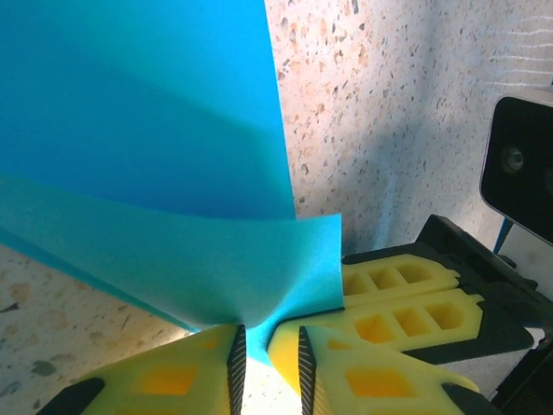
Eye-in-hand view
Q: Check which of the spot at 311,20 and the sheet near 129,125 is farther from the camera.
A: the spot at 311,20
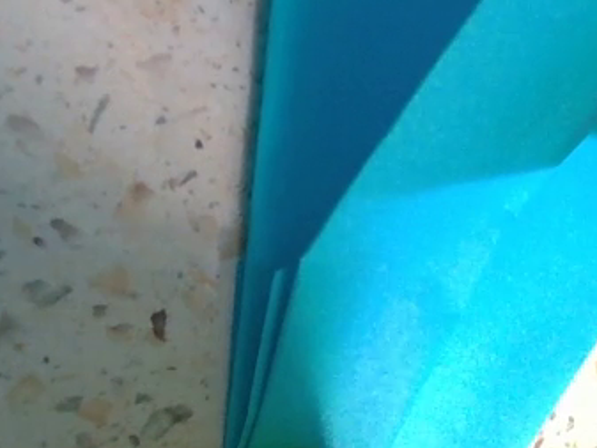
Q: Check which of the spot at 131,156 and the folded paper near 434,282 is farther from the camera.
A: the folded paper near 434,282
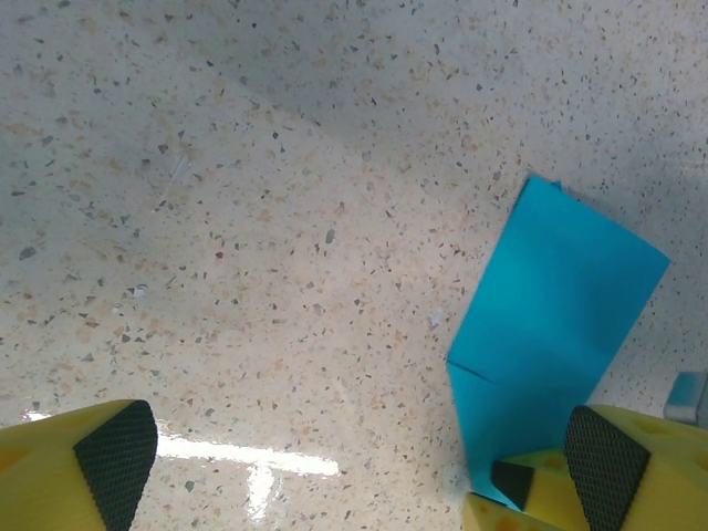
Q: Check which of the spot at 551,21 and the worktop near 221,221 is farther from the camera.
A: the spot at 551,21
